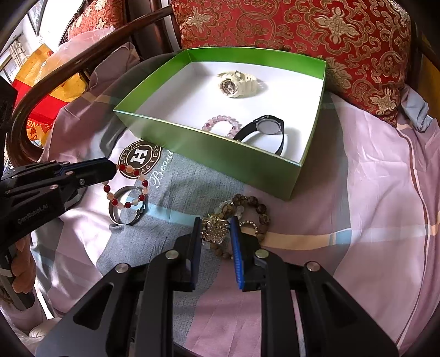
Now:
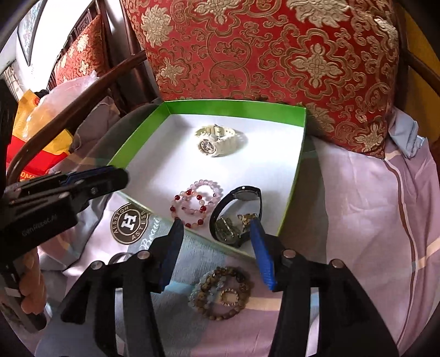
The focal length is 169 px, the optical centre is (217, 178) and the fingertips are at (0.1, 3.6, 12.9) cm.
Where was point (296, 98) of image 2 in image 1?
[317, 51]
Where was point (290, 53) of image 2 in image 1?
[313, 11]
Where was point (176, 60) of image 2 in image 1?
[204, 9]
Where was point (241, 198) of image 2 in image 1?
[262, 131]
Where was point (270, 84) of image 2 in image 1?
[294, 35]
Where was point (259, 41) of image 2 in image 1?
out of view
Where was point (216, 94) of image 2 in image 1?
[241, 42]
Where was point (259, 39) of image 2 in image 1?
out of view
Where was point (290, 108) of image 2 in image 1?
[311, 60]
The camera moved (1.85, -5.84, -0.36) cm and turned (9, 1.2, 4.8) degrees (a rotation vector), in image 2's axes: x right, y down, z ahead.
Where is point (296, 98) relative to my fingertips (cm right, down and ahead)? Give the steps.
Match in image 1: (317, 51)
Lens distortion: too large to triangulate
Depth by eye ~ 19.2 cm
Right of the camera ~ 10.6 cm
Down from the camera ~ -10.8 cm
Offset = (right, down, depth) - fingertips = (10.6, -10.8, 19.2) - (0.1, 3.6, 12.9) = (10.5, -14.4, 6.3) cm
Between the fingers? no
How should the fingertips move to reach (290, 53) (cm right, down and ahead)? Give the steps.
Match in image 1: (313, 11)
Lens distortion: too large to triangulate
Depth by eye ~ 14.2 cm
Right of the camera ~ 8.4 cm
Down from the camera ~ -14.5 cm
Offset = (right, down, depth) - fingertips = (8.4, -14.5, 14.2) - (0.1, 3.6, 12.9) = (8.3, -18.1, 1.3) cm
Between the fingers? no
